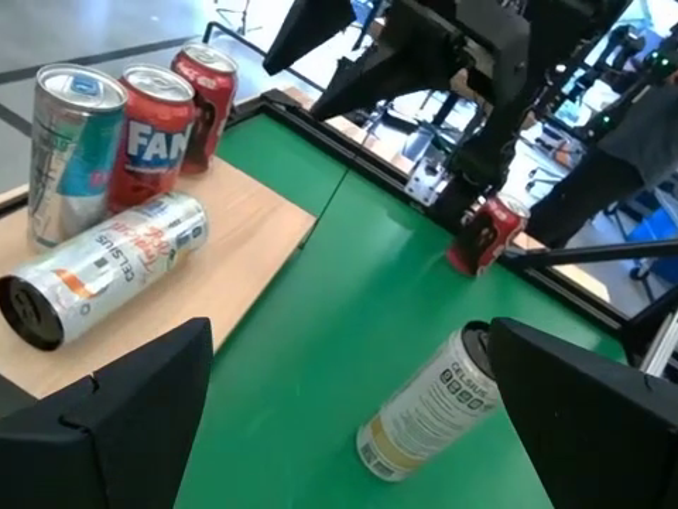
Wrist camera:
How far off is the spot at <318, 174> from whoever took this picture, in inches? 29.5 inches
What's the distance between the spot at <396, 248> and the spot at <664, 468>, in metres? 0.637 metres
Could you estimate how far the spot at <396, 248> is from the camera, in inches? 27.5 inches
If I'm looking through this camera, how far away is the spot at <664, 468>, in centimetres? 6.3 centimetres
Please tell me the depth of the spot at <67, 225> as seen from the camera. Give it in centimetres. 32.5 centimetres
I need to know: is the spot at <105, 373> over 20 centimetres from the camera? No
